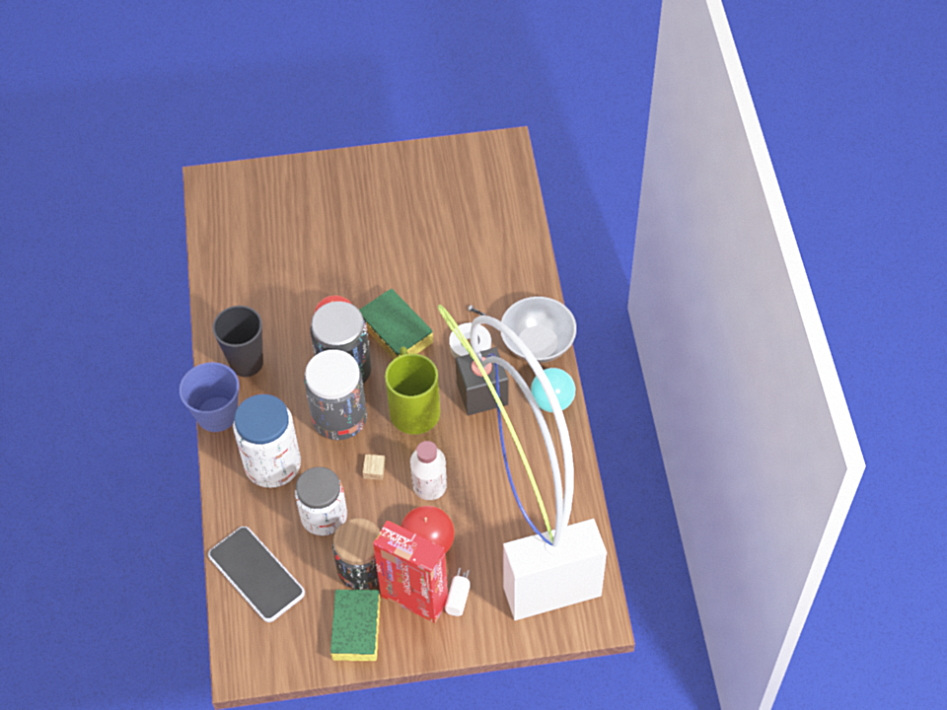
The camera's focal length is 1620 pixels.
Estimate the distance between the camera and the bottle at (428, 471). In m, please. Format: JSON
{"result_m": 2.34}
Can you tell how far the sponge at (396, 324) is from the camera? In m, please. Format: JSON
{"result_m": 2.53}
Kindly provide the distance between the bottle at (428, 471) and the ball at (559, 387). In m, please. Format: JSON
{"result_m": 0.25}
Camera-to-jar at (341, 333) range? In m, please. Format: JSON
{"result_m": 2.40}
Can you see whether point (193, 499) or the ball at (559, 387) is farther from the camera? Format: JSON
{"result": "point (193, 499)"}
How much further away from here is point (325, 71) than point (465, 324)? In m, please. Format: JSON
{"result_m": 1.15}
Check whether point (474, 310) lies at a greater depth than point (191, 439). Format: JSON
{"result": false}
